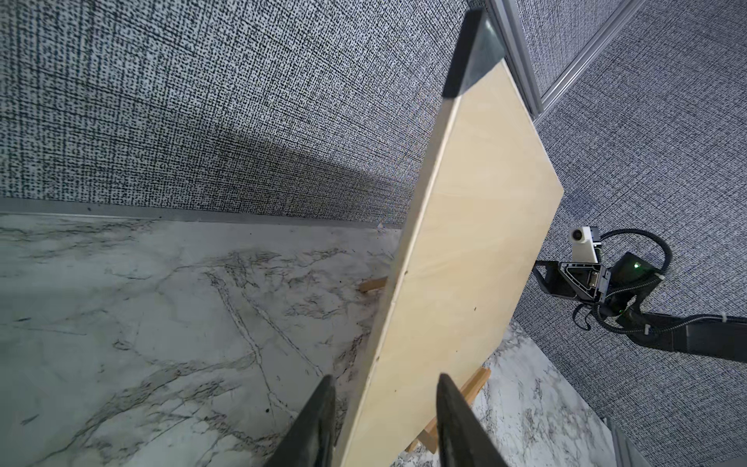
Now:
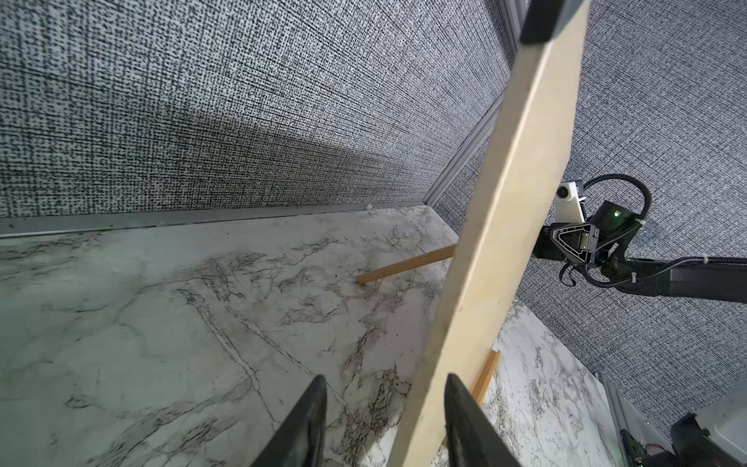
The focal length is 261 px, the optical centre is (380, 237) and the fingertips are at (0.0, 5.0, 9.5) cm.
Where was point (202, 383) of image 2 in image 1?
[215, 349]
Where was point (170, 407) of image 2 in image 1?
[188, 363]
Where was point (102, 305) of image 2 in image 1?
[147, 276]
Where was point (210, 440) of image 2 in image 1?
[216, 396]
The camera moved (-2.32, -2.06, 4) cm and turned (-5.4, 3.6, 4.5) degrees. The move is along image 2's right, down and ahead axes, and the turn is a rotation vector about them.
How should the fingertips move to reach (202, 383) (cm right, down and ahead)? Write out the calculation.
Match in image 1: (215, 349)
Lens distortion: small
Corrected for the turn = (215, 349) rotated by (5.4, -3.6, -4.5) degrees = (207, 338)
Disparity in y = 338 - 383 = -45 px
Pixels from centre = 338 - 237 = 101 px
Depth = (focal length × move down - pixels from centre × move ahead) / disparity = (261 × (-2.06) - 101 × 4) / (-45) = (-537.66 - 404) / (-45) = -941.66 / (-45) = 20.9 cm
Right of the camera ≈ -14.3 cm
Down from the camera ≈ 11.0 cm
Offset = (right, down, depth) - fingertips = (-14.3, 11.0, 20.9) - (0.0, 5.0, 9.5) = (-14.3, 6.0, 11.4) cm
Would the fingertips close on that exact spot? no
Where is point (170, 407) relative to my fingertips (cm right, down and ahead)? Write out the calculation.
Match in image 1: (188, 363)
Lens distortion: small
Corrected for the turn = (188, 363) rotated by (5.4, -3.6, -4.5) degrees = (181, 354)
Disparity in y = 354 - 407 = -53 px
Pixels from centre = 354 - 237 = 117 px
Depth = (focal length × move down - pixels from centre × move ahead) / disparity = (261 × (-2.06) - 117 × 4) / (-53) = (-537.66 - 468) / (-53) = -1005.66 / (-53) = 19.0 cm
Right of the camera ≈ -15.4 cm
Down from the camera ≈ 11.6 cm
Offset = (right, down, depth) - fingertips = (-15.4, 11.6, 19.0) - (0.0, 5.0, 9.5) = (-15.4, 6.6, 9.5) cm
Would the fingertips close on that exact spot? no
